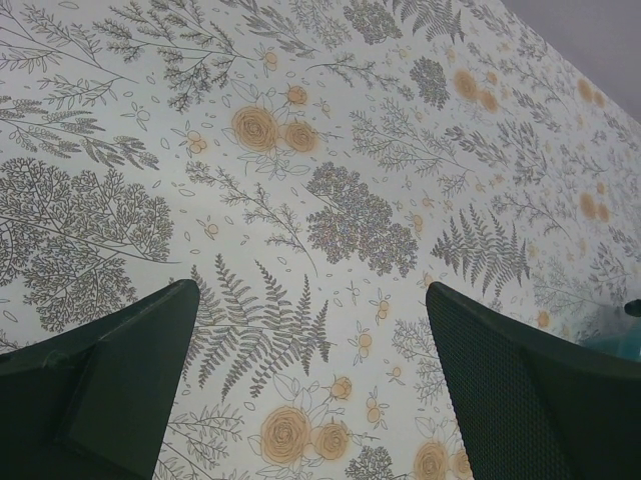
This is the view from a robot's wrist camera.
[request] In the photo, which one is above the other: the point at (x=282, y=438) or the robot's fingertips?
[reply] the robot's fingertips
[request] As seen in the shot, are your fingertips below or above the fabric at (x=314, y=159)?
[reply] below
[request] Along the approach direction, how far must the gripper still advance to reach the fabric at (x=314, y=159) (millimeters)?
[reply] 193 mm
